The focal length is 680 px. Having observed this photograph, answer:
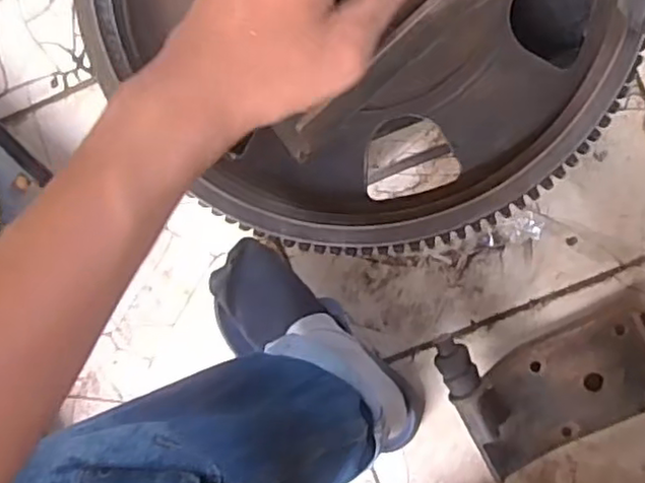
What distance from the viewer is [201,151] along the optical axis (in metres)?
0.274

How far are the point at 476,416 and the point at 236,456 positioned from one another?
326mm

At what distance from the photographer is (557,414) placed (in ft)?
2.174

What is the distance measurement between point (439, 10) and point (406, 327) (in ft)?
1.454

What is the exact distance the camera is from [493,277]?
0.679 m

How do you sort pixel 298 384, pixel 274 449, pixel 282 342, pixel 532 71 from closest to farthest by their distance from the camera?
pixel 532 71 < pixel 274 449 < pixel 298 384 < pixel 282 342

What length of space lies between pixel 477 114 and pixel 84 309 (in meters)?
0.224

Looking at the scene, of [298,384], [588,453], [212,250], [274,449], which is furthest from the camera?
[212,250]

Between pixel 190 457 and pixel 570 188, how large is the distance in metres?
0.474

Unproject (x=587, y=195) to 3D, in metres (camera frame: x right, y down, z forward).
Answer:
(0.271, -0.047, 0.660)

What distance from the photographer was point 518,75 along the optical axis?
0.362 meters

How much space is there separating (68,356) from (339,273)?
448 millimetres

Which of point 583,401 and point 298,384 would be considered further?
point 583,401

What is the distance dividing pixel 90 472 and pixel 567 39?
33.7 cm

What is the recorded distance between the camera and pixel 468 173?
0.373 m

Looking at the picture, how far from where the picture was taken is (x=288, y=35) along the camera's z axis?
0.271m

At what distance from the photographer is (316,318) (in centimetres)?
65.7

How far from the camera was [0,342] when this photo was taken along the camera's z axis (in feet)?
0.846

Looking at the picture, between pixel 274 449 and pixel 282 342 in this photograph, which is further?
pixel 282 342

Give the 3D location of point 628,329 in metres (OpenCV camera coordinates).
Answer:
(0.296, 0.084, 0.625)

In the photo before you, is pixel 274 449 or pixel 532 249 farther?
pixel 532 249

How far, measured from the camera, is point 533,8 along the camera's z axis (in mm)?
381

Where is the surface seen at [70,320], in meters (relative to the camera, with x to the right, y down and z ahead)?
(-0.094, 0.030, 0.270)
